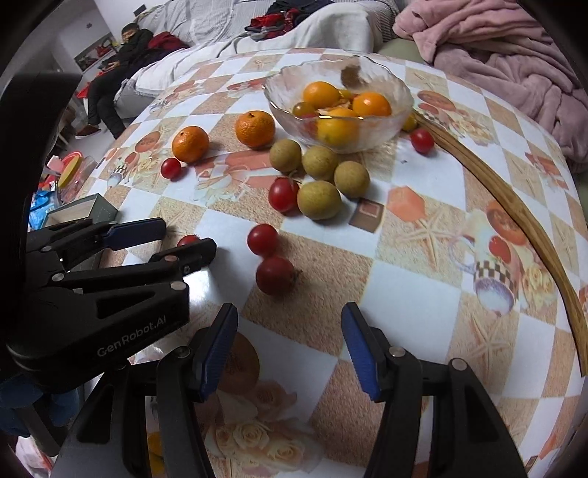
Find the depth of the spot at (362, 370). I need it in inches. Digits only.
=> 2.8
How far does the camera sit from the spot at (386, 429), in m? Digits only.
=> 0.039
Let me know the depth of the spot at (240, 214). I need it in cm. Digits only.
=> 16.5
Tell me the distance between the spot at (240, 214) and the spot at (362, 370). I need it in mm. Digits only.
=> 133
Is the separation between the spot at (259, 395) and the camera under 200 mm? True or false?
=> True.
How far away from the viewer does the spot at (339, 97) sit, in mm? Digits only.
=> 171
